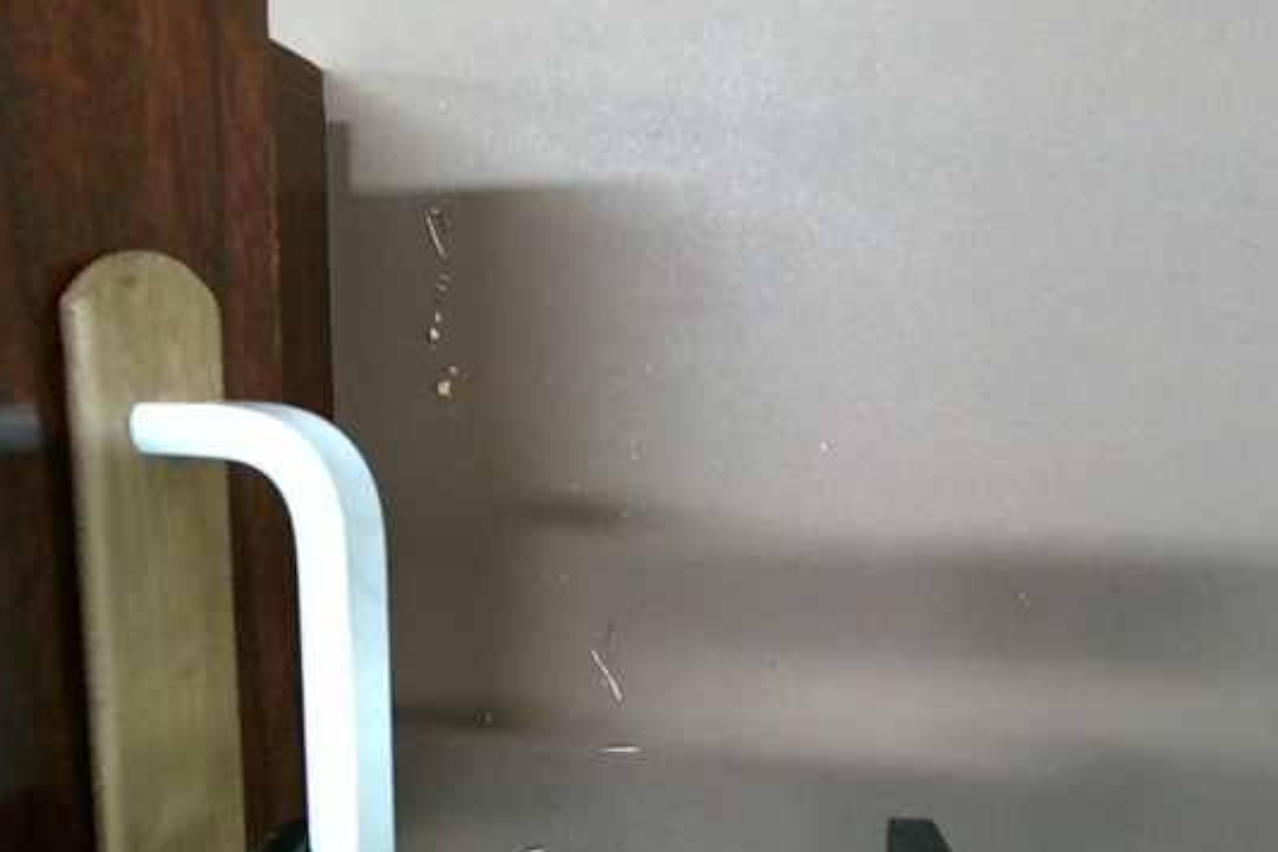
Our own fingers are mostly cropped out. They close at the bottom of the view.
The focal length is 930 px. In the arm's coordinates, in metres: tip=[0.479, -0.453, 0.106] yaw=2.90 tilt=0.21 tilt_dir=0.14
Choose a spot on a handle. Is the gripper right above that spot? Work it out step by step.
Handle: at (341, 721)
Where the gripper would land: (715, 633)
Error right in the picture: about -0.032 m
Error up in the picture: about 0.034 m (as if seen from straight overhead; perspective puts the point's pixel below the landing spot)
Picture right, in the arm's axes = (cos(yaw), sin(yaw)) = (cos(2.90), sin(2.90)) = (-0.971, 0.239)
Picture up, in the arm's axes = (-sin(yaw), cos(yaw)) = (-0.239, -0.971)
Move = error right * picture right + error up * picture up = -0.032 * (-0.971, 0.239) + 0.034 * (-0.239, -0.971) = (0.023, -0.041) m
Target = tip + move = (0.479, -0.453) + (0.023, -0.041) = (0.502, -0.494) m
Distance to move = sqrt(0.023^2 + (-0.041)^2) = 0.047 m
Lined up (within 0.02 m)? 0.047 >= 0.02, so no
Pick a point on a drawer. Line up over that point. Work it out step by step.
Drawer: at (140, 625)
Where the gripper would land: (715, 633)
Error right in the picture: about -0.074 m
Error up in the picture: about 0.042 m
Picture right, in the arm's axes = (cos(yaw), sin(yaw)) = (cos(2.90), sin(2.90)) = (-0.971, 0.239)
Picture up, in the arm's axes = (-sin(yaw), cos(yaw)) = (-0.239, -0.971)
Move = error right * picture right + error up * picture up = -0.074 * (-0.971, 0.239) + 0.042 * (-0.239, -0.971) = (0.062, -0.058) m
Target = tip + move = (0.479, -0.453) + (0.062, -0.058) = (0.541, -0.511) m
Distance to move = sqrt(0.062^2 + (-0.058)^2) = 0.085 m
Already lined up (within 0.02 m)? 0.085 >= 0.02, so no
